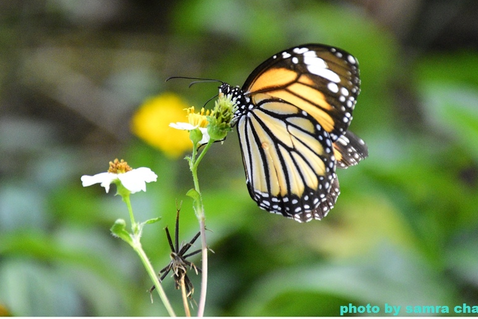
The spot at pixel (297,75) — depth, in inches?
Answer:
10.9 inches.
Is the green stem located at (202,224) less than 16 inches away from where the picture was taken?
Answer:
Yes.
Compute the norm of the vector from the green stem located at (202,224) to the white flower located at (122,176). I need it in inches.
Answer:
1.0 inches.
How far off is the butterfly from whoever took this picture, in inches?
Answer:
11.2 inches.
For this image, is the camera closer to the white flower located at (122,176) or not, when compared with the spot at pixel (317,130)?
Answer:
Yes.
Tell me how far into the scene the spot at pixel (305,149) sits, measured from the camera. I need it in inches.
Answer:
11.1 inches.
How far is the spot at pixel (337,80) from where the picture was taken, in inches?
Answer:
10.8 inches.
